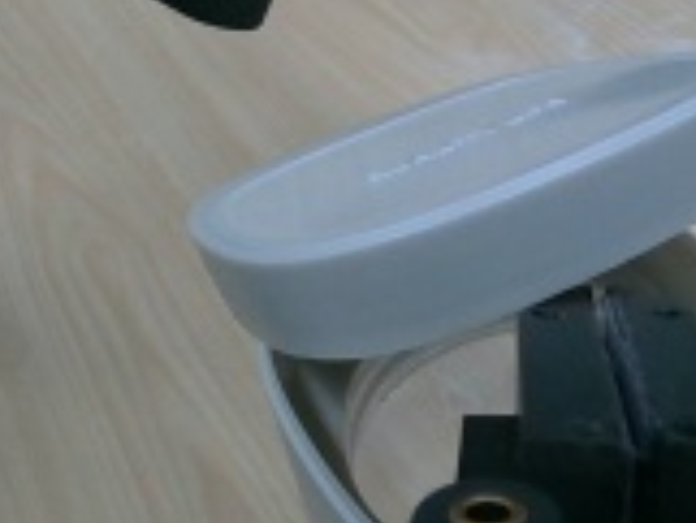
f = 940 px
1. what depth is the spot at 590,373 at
Approximately 3.3 inches
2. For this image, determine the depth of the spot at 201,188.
Approximately 13.5 inches
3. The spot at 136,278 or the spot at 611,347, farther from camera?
The spot at 136,278
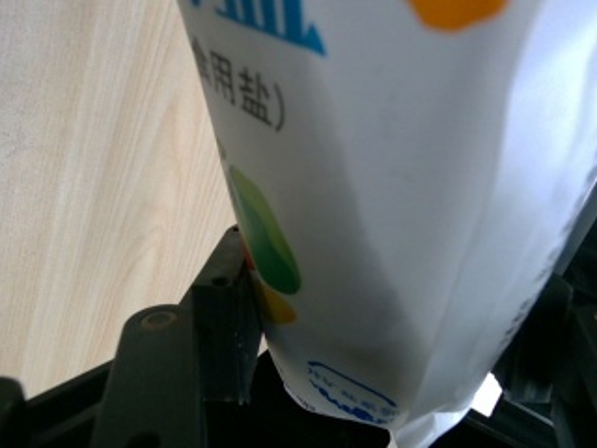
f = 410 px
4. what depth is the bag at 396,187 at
Approximately 2.0 inches
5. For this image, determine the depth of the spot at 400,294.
Approximately 2.4 inches
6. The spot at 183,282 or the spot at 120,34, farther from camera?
The spot at 183,282
